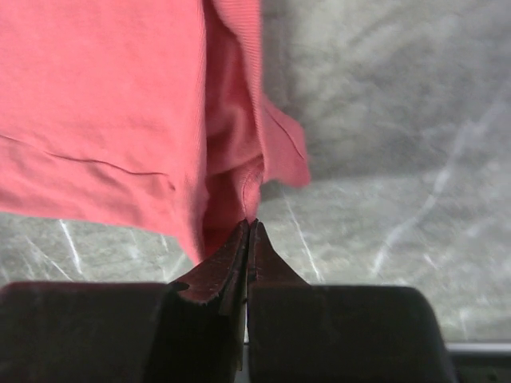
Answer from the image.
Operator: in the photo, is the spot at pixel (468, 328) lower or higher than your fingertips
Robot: lower
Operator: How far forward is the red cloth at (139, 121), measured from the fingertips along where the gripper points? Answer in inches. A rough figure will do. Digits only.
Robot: 2
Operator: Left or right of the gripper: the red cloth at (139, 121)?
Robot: left
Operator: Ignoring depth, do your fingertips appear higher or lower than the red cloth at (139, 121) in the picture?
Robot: lower
